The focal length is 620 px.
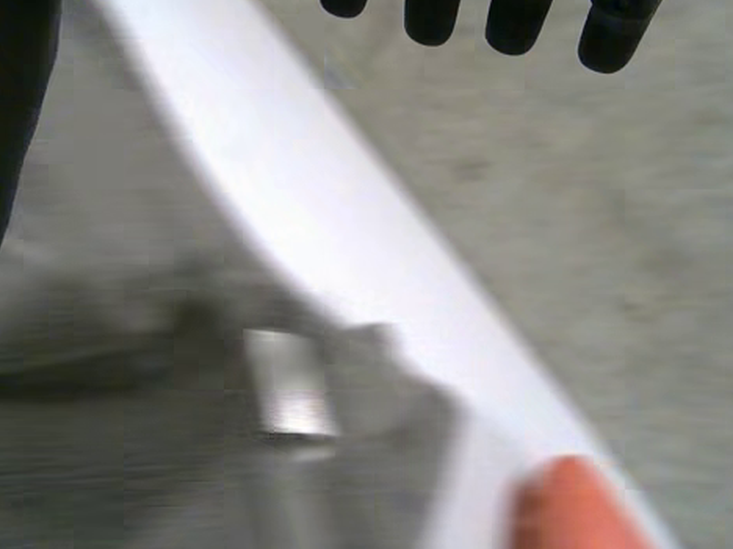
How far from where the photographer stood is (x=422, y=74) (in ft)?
2.115

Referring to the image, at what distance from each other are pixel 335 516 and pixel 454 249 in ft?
1.356

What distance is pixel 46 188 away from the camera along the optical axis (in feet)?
0.933

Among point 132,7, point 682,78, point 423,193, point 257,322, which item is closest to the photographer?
point 257,322

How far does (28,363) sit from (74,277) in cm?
5.1

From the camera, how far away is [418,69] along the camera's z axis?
2.116ft

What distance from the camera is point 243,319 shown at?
33.5cm

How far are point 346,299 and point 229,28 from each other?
12.62 inches

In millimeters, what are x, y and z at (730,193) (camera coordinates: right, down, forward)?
(320, -72, 565)

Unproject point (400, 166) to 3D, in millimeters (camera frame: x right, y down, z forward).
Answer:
(36, -118, 676)

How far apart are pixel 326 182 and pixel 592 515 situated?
321 millimetres

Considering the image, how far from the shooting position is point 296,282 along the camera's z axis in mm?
401

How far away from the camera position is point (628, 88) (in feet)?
1.890

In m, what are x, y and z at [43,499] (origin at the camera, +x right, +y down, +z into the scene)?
(-0.109, 0.076, 0.201)

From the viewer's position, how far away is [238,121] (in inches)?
18.81

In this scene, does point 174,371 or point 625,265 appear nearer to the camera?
point 174,371

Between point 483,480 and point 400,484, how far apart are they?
9.4 centimetres

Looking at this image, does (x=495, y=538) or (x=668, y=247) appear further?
(x=668, y=247)

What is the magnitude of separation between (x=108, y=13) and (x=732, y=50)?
50.9 centimetres

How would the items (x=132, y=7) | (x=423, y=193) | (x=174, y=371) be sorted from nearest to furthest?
(x=174, y=371) < (x=132, y=7) < (x=423, y=193)

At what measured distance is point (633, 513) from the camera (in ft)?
1.984

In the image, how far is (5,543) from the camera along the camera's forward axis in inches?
7.29

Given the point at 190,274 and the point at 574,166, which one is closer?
the point at 190,274
